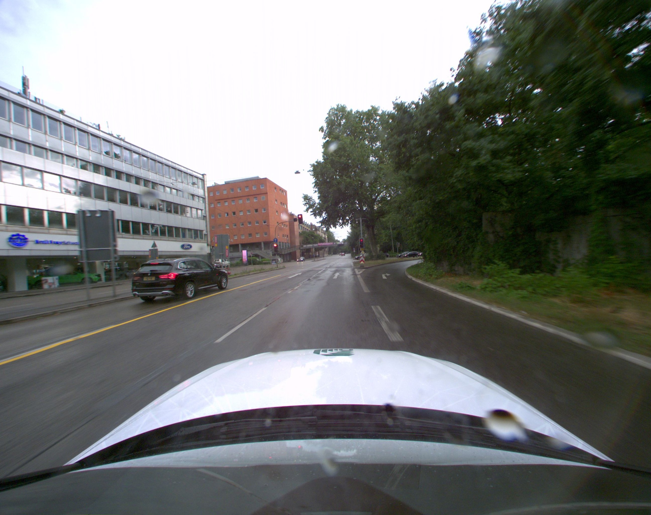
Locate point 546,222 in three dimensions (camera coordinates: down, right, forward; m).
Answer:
(-1.25, 8.20, 9.21)

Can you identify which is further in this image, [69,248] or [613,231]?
[69,248]

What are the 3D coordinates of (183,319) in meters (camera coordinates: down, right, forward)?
(1.60, -3.75, 6.22)

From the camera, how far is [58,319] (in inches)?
279

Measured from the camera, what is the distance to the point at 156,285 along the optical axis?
28.0ft

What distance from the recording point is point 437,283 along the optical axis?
11118 millimetres

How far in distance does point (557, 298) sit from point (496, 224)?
21.6 feet

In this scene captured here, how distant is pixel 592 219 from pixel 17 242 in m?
35.8

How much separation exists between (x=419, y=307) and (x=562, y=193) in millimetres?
6923

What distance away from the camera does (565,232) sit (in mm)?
9499

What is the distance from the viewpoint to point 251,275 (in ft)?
71.3

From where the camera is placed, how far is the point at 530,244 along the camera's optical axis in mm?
10428

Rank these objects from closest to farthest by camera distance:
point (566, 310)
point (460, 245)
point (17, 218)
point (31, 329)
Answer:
point (566, 310)
point (31, 329)
point (460, 245)
point (17, 218)

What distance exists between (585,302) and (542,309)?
1.05 meters

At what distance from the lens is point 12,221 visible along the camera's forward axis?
75.1 ft

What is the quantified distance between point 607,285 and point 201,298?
12.5 m

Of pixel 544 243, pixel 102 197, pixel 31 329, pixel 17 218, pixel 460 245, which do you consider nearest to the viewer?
pixel 31 329

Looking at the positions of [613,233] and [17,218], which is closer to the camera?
[613,233]

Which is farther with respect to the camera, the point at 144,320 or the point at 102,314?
the point at 102,314

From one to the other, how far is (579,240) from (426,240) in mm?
8689

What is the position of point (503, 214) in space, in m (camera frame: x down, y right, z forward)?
(-1.91, 8.12, 11.41)

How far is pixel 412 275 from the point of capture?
1689 cm

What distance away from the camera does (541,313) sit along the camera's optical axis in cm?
524
